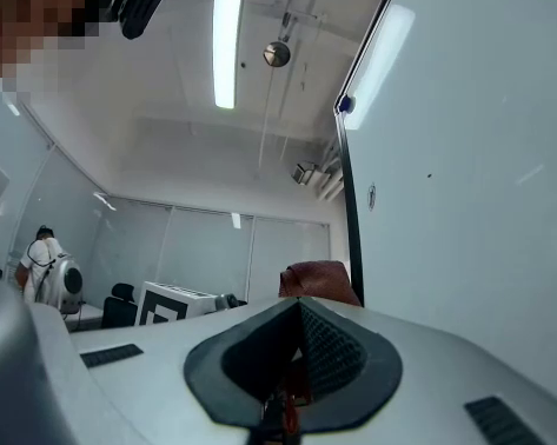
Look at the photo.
Question: From the camera, how far is the spot at (151, 218) in meters?
Answer: 2.38 m

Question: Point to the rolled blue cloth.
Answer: Not in the image

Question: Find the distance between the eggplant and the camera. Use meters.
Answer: Not in frame

Question: Find the cloth and give the pixel.
Answer: (318, 279)

Question: At what distance from the camera does the spot at (305, 95) appear in meters?
Answer: 2.09 m

